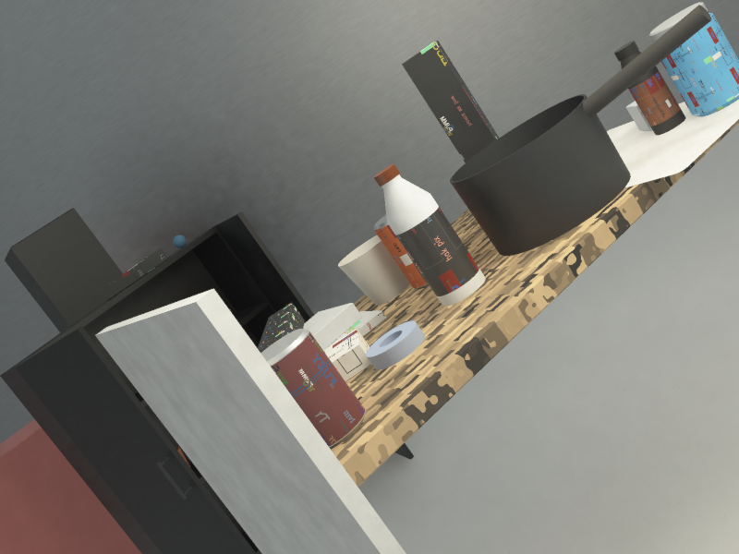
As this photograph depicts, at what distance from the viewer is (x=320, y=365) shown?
0.843 metres

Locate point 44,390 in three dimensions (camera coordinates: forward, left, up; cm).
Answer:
(216.0, 82.2, -28.6)

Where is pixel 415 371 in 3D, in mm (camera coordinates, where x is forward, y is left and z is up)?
(904, -48, -100)

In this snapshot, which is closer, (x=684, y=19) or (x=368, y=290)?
(x=684, y=19)

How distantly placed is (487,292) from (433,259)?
76 mm

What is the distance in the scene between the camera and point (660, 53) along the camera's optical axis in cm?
95.5

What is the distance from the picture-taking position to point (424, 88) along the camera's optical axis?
1.217 meters

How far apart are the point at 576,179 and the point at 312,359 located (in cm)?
39.6

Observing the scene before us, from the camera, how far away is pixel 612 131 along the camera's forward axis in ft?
4.480

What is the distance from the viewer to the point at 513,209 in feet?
3.375

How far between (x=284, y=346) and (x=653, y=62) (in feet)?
1.721

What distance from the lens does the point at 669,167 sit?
1.001 meters

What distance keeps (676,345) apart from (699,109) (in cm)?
107.5

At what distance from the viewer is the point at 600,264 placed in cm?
288.3

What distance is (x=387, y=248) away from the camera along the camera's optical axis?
120.8cm

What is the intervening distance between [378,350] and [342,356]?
56 millimetres

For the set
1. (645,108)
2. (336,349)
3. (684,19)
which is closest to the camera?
(684,19)

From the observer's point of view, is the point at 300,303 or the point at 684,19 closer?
the point at 684,19

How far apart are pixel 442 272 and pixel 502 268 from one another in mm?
80

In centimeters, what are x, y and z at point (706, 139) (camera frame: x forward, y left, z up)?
(101.0, -39.8, 16.2)

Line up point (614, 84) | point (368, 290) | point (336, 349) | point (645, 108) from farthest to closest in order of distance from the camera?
1. point (368, 290)
2. point (645, 108)
3. point (336, 349)
4. point (614, 84)

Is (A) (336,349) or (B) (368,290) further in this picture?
(B) (368,290)

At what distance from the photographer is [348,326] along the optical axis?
3.968 feet
